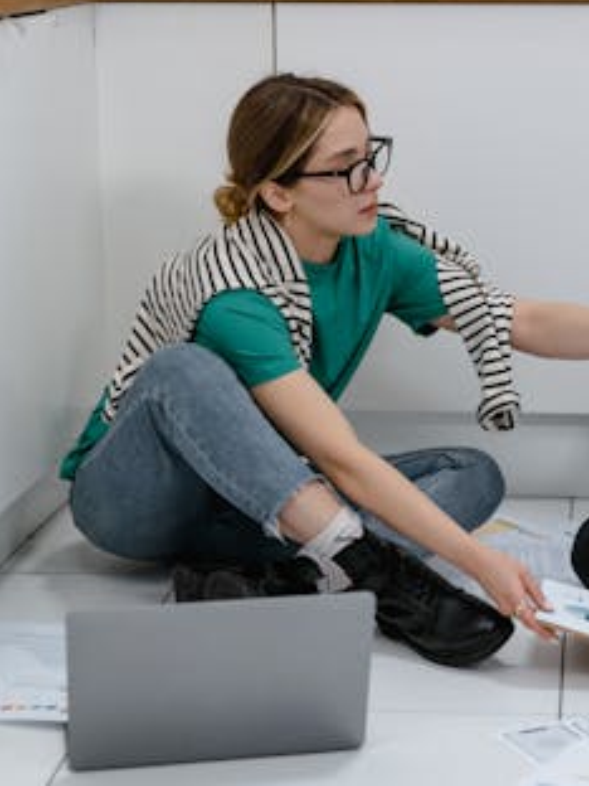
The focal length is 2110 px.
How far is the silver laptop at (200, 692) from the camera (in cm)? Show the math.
Endpoints: (67, 690), (370, 671)
Actual size ≈ 33.8 cm
Size in the image = √((370 − 67)² + (690 − 671)²) = 304 px
Depth = focal length × actual size / size in the image = 2110 × 33.8 / 304 = 234.6 cm
